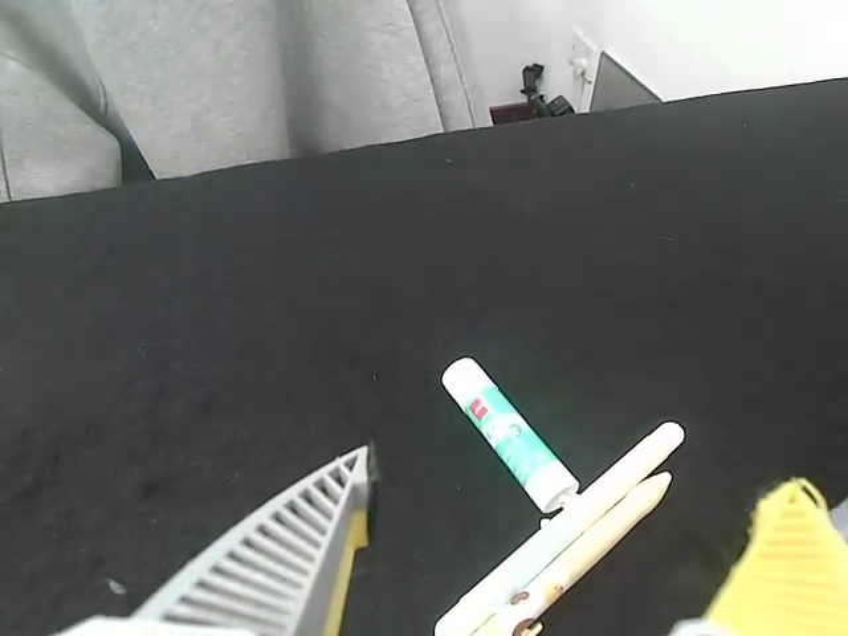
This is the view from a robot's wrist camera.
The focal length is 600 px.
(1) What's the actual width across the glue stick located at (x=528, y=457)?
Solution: About 19 millimeters.
